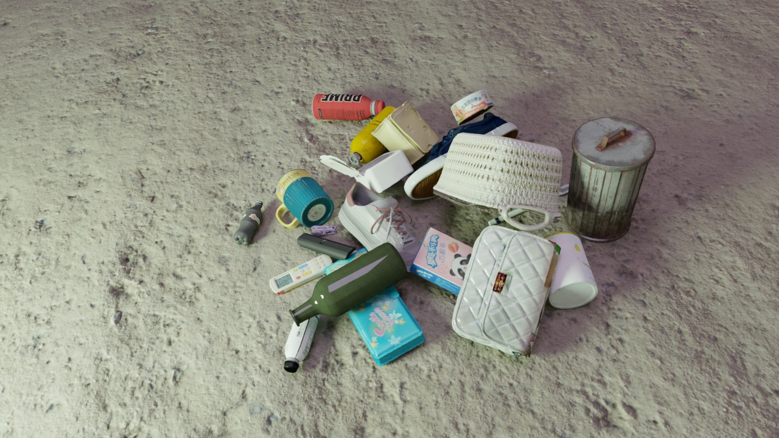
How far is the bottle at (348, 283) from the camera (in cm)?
94.9
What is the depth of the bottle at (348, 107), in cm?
136.6
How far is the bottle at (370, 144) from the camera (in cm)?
126.3
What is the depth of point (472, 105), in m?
1.190
